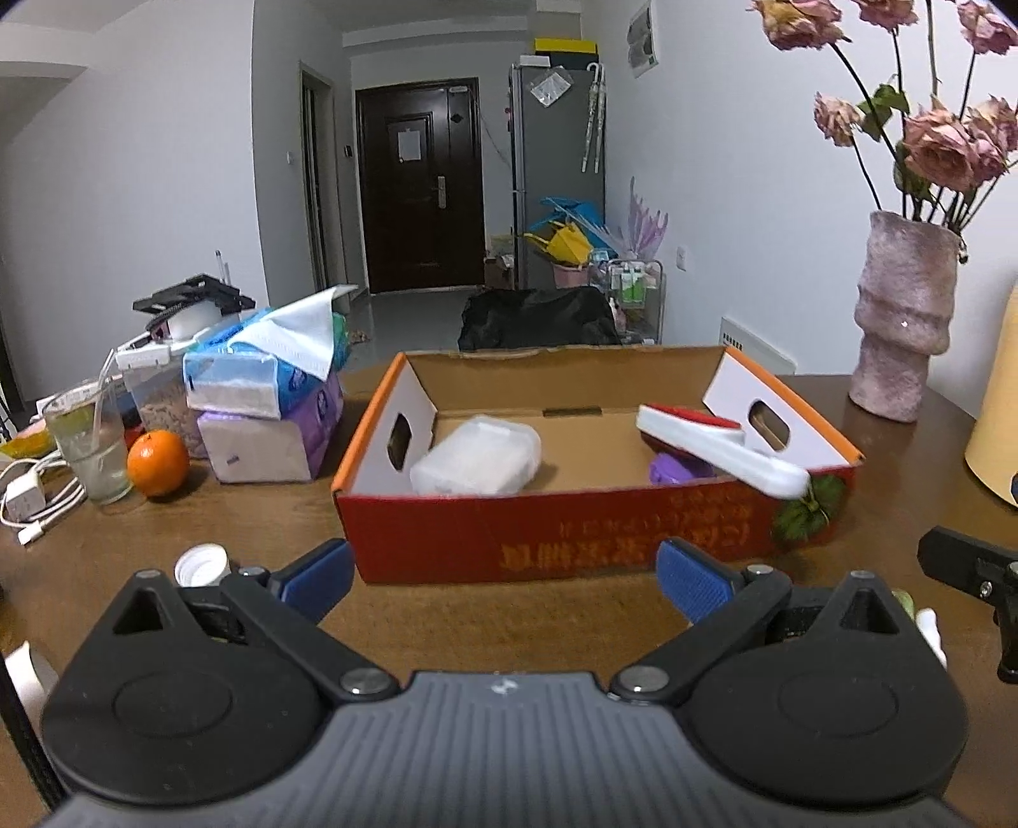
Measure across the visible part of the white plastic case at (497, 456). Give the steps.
Real size ≈ 8.4 cm
Edges: (424, 455), (541, 457)
Size in the image = sqrt((541 - 424)^2 + (457 - 455)^2) = 117 px
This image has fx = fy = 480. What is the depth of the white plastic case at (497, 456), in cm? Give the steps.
Distance from the camera = focal length * real size / size in the image = 480 * 8.4 / 117 = 34.5 cm
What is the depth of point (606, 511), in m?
0.24
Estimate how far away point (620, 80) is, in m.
1.98
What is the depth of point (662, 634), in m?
0.23
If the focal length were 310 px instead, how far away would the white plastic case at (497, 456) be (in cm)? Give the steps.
Distance from the camera = focal length * real size / size in the image = 310 * 8.4 / 117 = 22.3 cm
